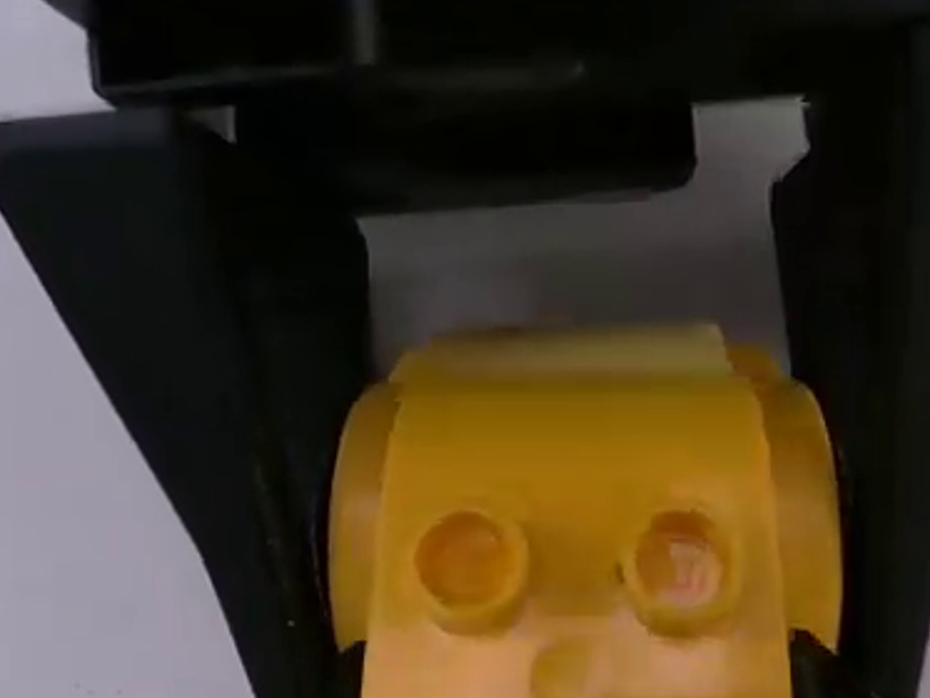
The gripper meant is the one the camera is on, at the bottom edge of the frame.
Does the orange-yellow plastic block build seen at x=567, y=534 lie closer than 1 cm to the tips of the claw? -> no
